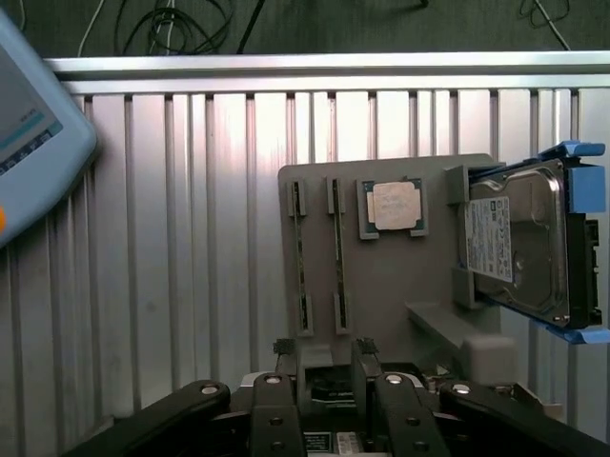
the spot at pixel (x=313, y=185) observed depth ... 36 cm.
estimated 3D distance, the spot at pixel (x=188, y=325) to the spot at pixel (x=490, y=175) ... 31 cm.
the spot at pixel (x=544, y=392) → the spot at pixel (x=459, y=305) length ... 13 cm.
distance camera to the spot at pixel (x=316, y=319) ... 36 cm.
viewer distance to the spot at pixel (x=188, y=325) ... 37 cm.
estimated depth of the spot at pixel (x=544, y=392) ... 37 cm.
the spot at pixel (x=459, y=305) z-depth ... 36 cm.
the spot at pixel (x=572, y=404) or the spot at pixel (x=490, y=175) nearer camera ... The spot at pixel (x=490, y=175).
